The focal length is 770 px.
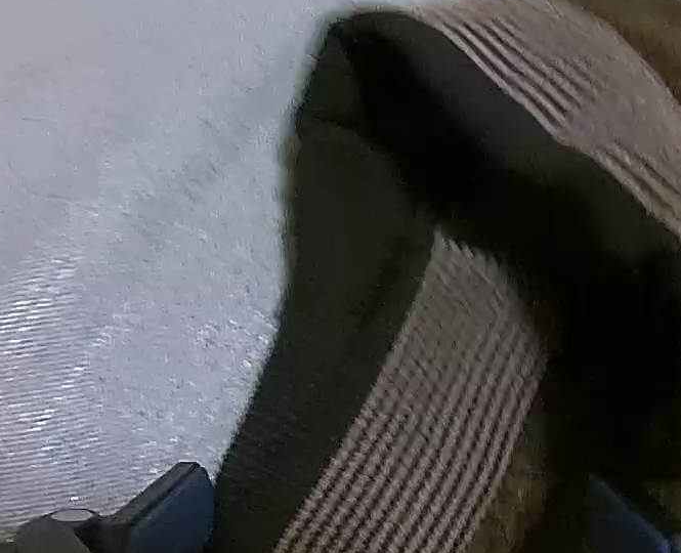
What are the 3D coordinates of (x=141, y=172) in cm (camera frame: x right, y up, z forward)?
(-5.1, 2.7, 19.0)

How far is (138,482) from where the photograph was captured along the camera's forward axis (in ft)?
0.535

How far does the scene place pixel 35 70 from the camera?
0.644 ft

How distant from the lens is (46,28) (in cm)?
20.2

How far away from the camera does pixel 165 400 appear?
6.72 inches

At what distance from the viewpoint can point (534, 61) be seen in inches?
5.70

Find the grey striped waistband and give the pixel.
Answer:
(384, 472)

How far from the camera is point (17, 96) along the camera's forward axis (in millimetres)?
193

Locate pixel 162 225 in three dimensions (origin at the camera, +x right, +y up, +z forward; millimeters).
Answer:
(-44, 13, 186)

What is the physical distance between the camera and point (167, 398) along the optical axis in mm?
171

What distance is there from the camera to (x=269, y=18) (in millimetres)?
213

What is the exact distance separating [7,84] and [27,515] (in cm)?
11.5

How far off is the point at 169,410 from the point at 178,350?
14mm

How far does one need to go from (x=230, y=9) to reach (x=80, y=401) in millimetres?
118

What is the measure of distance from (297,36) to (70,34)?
66 mm
